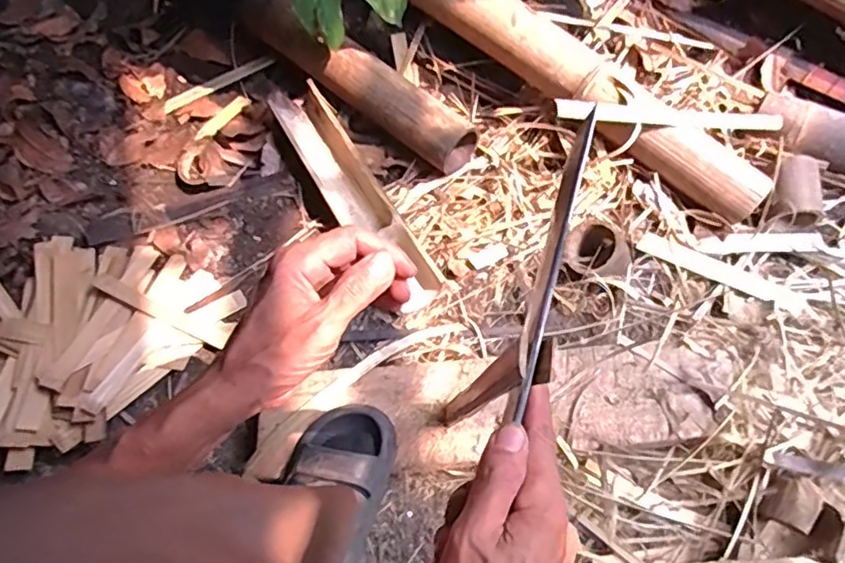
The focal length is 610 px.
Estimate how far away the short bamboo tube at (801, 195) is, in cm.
81.8
